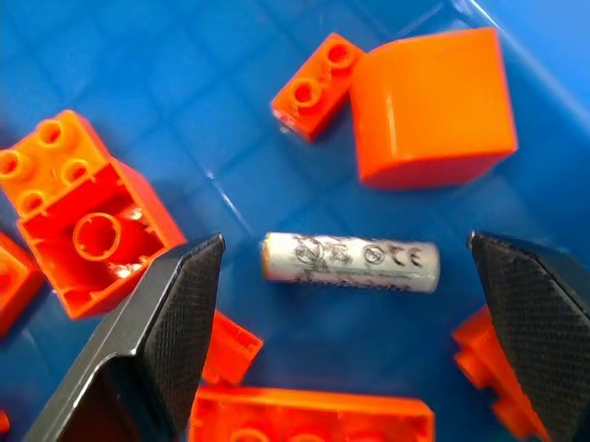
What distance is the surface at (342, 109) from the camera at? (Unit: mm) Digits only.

117

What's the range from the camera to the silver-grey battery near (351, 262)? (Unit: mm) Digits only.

99

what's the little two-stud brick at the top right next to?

a bigger orange block

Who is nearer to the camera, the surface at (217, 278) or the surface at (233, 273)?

surface at (217, 278)

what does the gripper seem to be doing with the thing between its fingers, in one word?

grasping

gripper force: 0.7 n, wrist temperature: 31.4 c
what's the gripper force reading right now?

0.7 n

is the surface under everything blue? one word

yes

